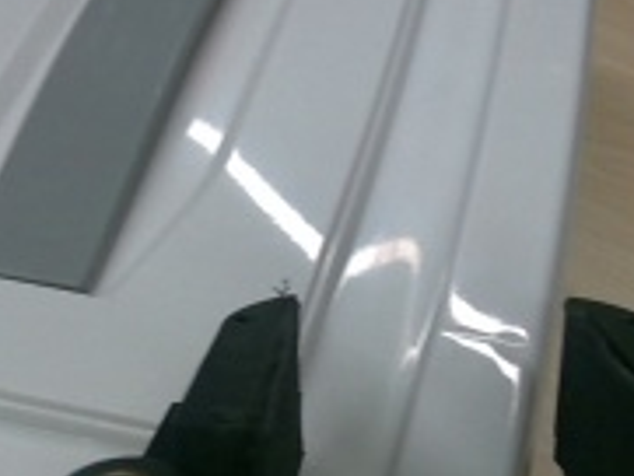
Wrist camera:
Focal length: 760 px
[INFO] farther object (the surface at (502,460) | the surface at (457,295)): the surface at (457,295)
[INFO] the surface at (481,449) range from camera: 11.8 cm
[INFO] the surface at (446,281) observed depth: 14.7 cm
